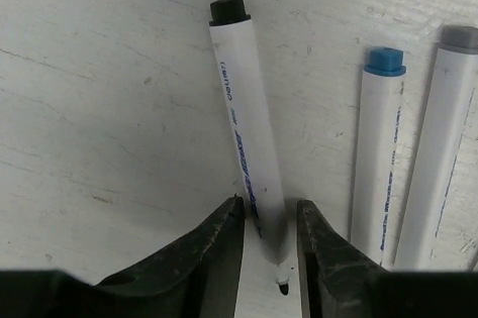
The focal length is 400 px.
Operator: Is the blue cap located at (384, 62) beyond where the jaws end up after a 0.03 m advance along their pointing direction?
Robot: no
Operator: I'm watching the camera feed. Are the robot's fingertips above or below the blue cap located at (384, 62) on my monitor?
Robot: below
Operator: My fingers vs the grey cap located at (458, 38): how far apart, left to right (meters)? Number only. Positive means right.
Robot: +0.057
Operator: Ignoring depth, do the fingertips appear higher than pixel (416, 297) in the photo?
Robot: yes
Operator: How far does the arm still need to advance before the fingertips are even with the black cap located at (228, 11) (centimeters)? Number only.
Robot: 2.6
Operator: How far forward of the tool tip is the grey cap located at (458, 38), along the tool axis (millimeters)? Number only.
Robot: 21
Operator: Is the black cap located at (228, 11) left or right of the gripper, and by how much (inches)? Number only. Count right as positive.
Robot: -0.4
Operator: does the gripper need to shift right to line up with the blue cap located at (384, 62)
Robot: yes
